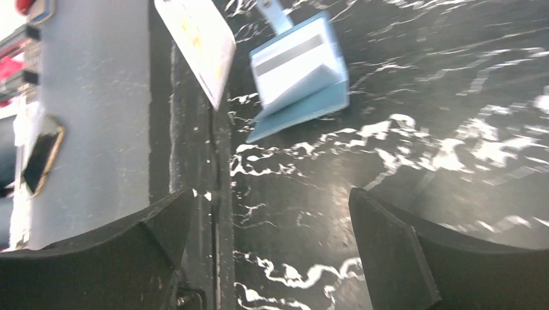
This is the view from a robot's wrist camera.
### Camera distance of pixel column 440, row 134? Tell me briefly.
The camera is separated from pixel column 440, row 134 by 255 mm.

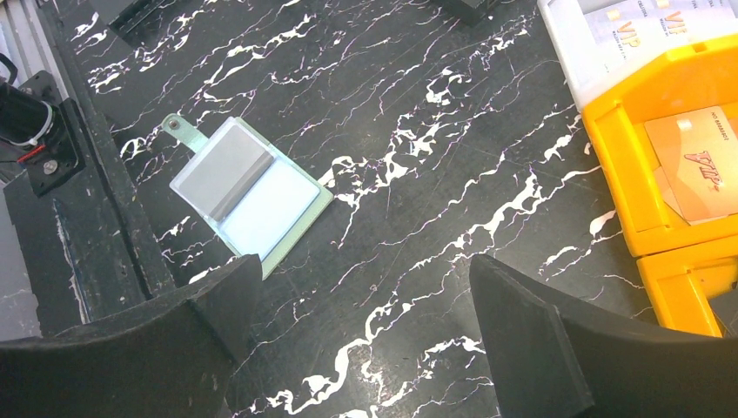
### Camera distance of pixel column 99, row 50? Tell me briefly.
The camera is separated from pixel column 99, row 50 by 521 mm.

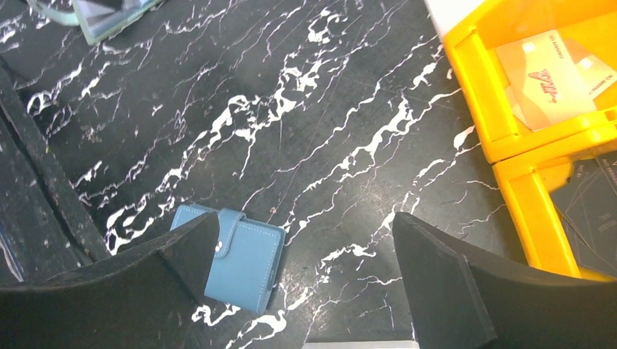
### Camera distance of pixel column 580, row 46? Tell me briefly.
The camera is separated from pixel column 580, row 46 by 278 mm.

